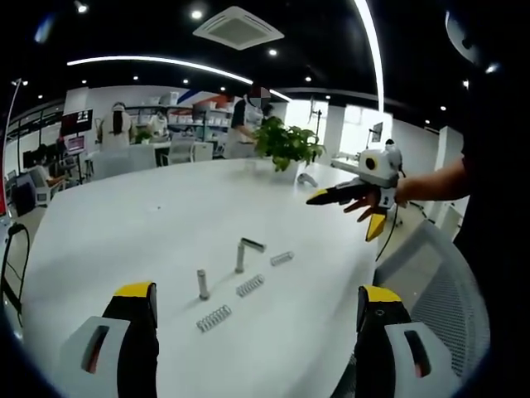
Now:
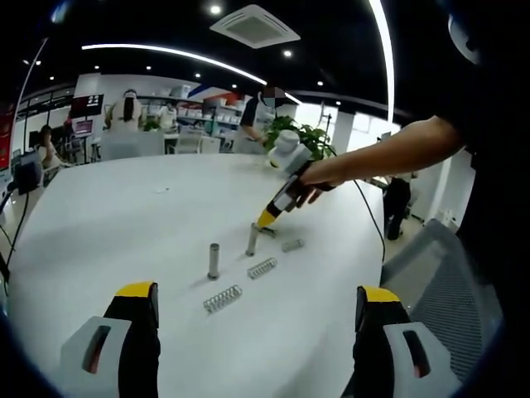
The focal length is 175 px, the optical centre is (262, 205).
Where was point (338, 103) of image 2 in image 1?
[328, 97]
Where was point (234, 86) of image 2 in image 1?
[223, 89]
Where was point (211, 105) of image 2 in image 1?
[201, 110]
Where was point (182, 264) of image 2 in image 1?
[176, 287]
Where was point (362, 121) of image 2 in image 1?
[353, 113]
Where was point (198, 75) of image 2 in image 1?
[186, 81]
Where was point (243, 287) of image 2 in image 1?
[233, 306]
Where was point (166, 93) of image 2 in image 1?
[156, 101]
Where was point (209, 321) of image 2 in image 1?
[203, 339]
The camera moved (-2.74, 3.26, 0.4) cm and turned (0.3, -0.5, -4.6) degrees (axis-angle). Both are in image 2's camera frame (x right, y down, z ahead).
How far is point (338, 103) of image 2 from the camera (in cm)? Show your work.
In image 1: (328, 97)
Lens distortion: too large to triangulate
Depth: about 430.3 cm
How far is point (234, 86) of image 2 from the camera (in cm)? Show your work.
In image 1: (223, 89)
Lens distortion: too large to triangulate
Depth: about 452.4 cm
